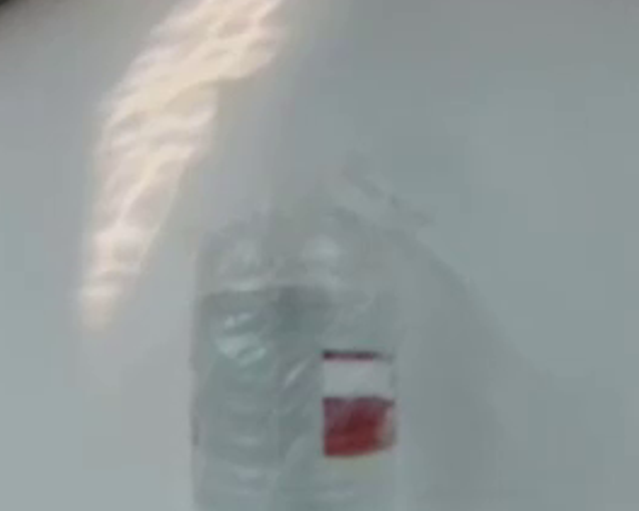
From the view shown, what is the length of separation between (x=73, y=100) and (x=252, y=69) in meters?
0.511

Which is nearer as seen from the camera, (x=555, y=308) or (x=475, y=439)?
(x=475, y=439)

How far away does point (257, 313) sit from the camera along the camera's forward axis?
35.0 cm

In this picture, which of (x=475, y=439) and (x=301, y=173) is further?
(x=301, y=173)

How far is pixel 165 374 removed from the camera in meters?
0.587

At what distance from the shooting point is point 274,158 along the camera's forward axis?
2.343 ft

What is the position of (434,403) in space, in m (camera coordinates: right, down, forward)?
(0.186, 0.218, 0.533)

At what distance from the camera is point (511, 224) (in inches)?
24.63

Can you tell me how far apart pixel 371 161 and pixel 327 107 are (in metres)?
0.150

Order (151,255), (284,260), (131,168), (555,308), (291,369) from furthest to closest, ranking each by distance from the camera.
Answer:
(131,168), (151,255), (555,308), (284,260), (291,369)

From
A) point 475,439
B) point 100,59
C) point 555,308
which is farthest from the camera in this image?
point 100,59

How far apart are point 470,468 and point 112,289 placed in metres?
0.730

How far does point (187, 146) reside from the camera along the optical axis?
75.5 cm

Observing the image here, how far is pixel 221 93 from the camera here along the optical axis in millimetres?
794

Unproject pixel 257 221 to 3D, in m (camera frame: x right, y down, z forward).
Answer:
(-0.067, -0.038, 0.408)

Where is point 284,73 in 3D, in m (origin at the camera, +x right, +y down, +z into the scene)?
(-0.063, -0.389, 0.791)

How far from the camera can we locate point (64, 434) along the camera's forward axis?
1.843ft

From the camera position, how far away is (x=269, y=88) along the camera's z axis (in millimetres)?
781

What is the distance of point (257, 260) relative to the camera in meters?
0.380

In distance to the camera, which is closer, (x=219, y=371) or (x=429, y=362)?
(x=219, y=371)

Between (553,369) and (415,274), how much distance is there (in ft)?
0.882

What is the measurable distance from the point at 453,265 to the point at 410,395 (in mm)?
223

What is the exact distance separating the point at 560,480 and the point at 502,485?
101mm
